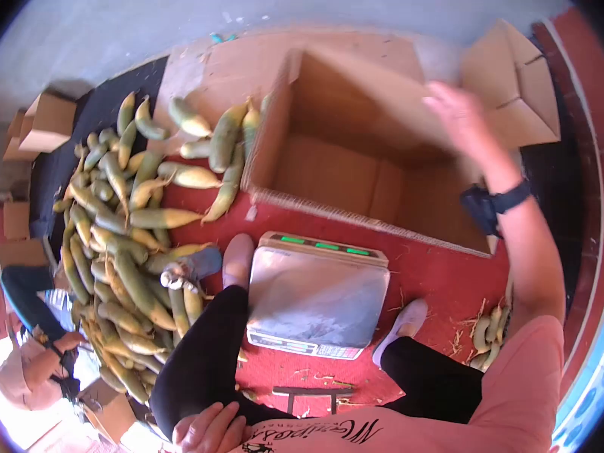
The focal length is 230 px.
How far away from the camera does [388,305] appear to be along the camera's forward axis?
0.628 m

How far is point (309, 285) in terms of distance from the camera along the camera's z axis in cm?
54.2

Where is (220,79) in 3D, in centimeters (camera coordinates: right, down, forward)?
(-26.3, -47.9, 60.7)

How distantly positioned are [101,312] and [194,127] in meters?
0.669

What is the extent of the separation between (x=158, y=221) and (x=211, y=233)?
16.4 centimetres

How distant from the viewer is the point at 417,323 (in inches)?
23.13

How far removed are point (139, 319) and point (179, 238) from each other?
27.6cm

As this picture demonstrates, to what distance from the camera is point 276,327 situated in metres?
0.547

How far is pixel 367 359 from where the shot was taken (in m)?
0.646

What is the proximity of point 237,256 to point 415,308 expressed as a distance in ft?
1.769

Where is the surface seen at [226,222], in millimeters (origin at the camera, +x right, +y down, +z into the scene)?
(-214, -12, 632)

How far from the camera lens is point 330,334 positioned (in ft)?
1.761

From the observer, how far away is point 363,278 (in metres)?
0.536

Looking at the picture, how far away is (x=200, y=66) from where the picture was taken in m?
0.607

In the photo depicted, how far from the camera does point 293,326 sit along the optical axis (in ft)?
1.787

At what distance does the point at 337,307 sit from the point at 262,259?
0.703ft

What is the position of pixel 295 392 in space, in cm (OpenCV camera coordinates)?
(-2.2, 58.6, 66.6)

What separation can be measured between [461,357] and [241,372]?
844 mm
